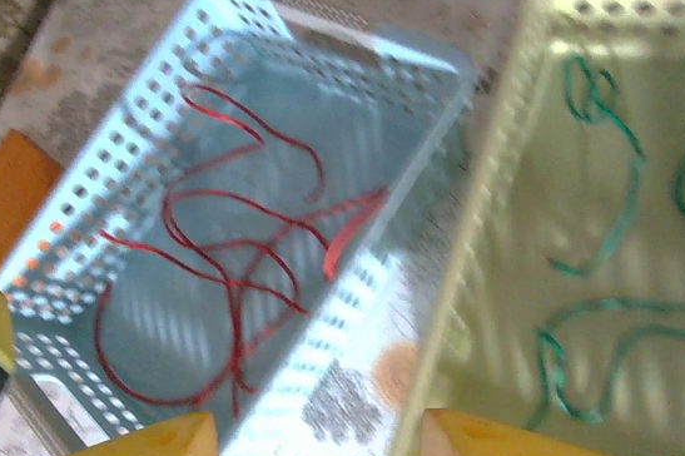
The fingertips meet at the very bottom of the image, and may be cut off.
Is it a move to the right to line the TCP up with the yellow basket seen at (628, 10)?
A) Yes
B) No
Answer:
A
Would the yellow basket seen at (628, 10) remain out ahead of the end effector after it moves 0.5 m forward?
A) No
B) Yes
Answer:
A
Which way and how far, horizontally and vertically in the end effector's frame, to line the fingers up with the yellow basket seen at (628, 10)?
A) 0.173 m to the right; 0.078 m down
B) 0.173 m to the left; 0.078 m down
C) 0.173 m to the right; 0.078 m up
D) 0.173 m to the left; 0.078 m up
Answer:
C
